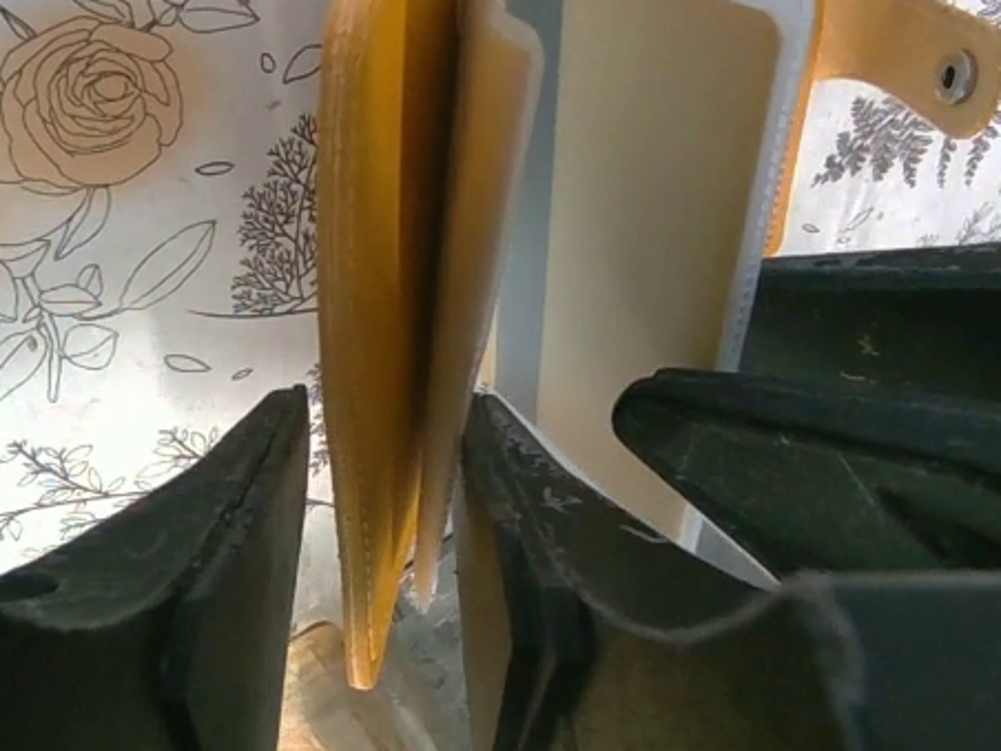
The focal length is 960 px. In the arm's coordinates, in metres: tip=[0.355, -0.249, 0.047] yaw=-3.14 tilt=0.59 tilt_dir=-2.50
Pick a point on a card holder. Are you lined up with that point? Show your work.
Card holder: at (428, 63)
Going straight down, the gripper lands at: (382, 413)
Error right in the picture: about 0.001 m
Error up in the picture: about 0.058 m
Picture right, in the arm's axes = (cos(yaw), sin(yaw)) = (cos(-3.14), sin(-3.14)) = (-1.000, -0.002)
Picture up, in the arm's axes = (-sin(yaw), cos(yaw)) = (0.002, -1.000)
Move = error right * picture right + error up * picture up = 0.001 * (-1.000, -0.002) + 0.058 * (0.002, -1.000) = (-0.001, -0.058) m
Goal = tip + move = (0.355, -0.249) + (-0.001, -0.058) = (0.354, -0.307) m
Length of the move = sqrt((-0.001)^2 + (-0.058)^2) = 0.058 m
Lined up (within 0.02 m)? 0.058 >= 0.02, so no
